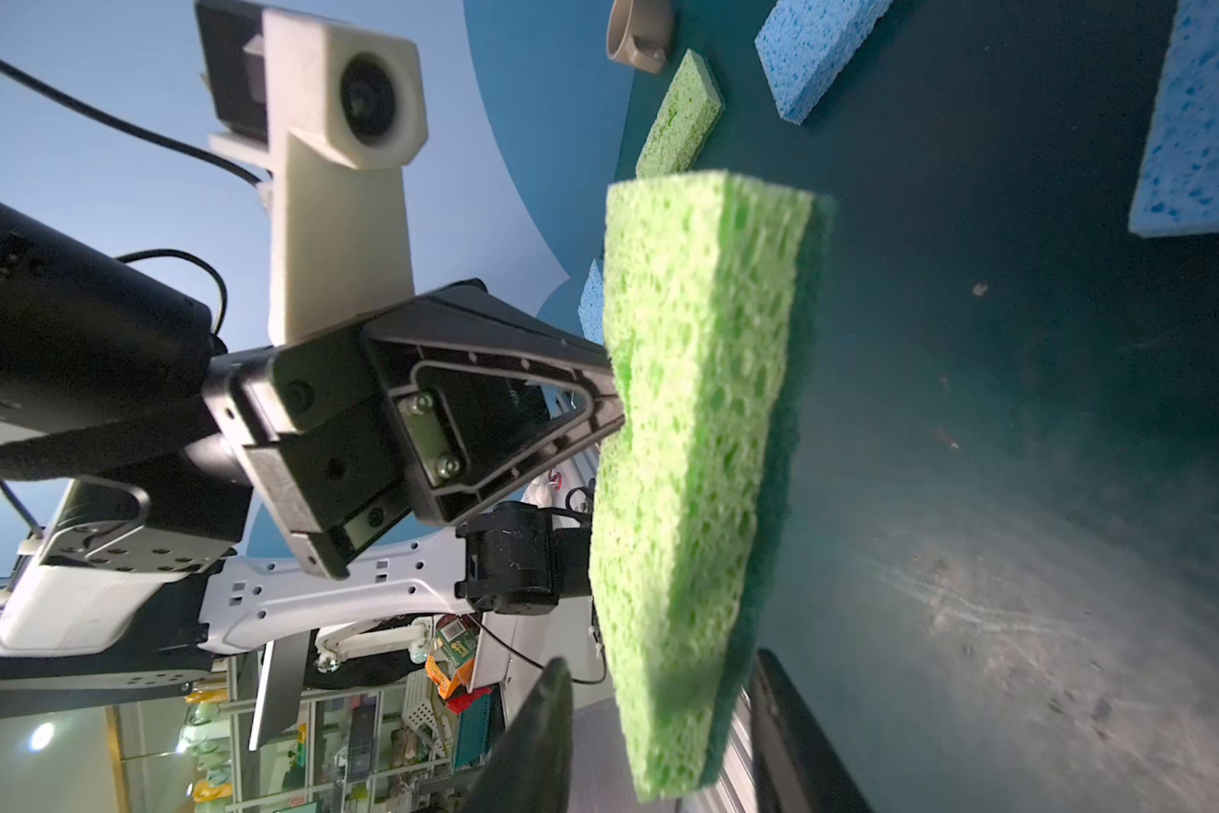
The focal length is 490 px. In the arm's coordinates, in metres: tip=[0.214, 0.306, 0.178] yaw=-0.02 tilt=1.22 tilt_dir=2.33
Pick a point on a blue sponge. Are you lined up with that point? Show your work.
Blue sponge: pixel (1206, 158)
Where the gripper would land, going straight down: (1076, 612)
Offset right in the image ≈ 0.064 m
Offset up in the image ≈ 0.122 m
Image right, in the arm's axes = (cos(yaw), sin(yaw)) = (cos(-0.02), sin(-0.02)) = (1.000, -0.020)
Image up, in the arm's axes = (-sin(yaw), cos(yaw)) = (0.020, 1.000)
Move = offset right · image right + offset up · image up = 0.064 · (1.000, -0.020) + 0.122 · (0.020, 1.000) = (0.066, 0.121) m
Target = tip + move = (0.214, 0.306) + (0.066, 0.121) = (0.280, 0.427) m
Distance to move = √(0.066² + 0.121²) = 0.138 m
Lined up (within 0.02 m)? 0.138 ≥ 0.02, so no
